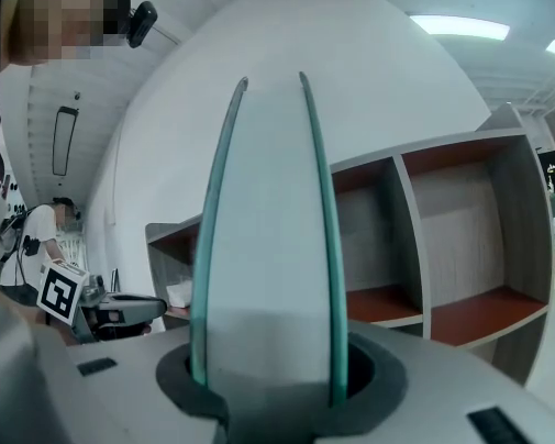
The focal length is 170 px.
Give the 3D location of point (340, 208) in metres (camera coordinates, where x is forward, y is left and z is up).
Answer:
(0.325, -0.127, 0.029)

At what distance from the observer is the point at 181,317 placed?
0.349m

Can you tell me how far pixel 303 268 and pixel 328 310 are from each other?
0.021 meters

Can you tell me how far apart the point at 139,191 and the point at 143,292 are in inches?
21.65

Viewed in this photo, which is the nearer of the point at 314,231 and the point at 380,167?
the point at 314,231

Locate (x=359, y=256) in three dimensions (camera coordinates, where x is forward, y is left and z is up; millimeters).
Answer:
(302, -163, -67)

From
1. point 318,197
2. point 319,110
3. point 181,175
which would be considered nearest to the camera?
point 318,197

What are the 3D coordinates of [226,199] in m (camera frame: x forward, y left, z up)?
(0.084, 0.026, 0.012)

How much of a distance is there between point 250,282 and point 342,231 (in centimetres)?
28.9

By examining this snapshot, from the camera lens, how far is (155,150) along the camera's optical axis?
686mm

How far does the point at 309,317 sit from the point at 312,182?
6.5 centimetres

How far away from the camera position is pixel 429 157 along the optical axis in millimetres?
183

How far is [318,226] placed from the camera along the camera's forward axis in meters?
0.077

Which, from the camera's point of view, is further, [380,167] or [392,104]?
[392,104]

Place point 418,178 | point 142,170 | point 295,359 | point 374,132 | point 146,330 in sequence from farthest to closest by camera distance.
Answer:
point 142,170 → point 374,132 → point 418,178 → point 146,330 → point 295,359

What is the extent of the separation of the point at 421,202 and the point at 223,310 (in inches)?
14.03

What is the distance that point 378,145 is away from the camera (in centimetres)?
29.2

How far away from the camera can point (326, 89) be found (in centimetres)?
34.2

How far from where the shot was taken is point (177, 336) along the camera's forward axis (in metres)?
0.064

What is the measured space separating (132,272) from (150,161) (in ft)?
2.158

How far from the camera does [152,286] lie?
66.5cm

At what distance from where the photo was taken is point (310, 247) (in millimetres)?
74

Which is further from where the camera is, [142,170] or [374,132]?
[142,170]
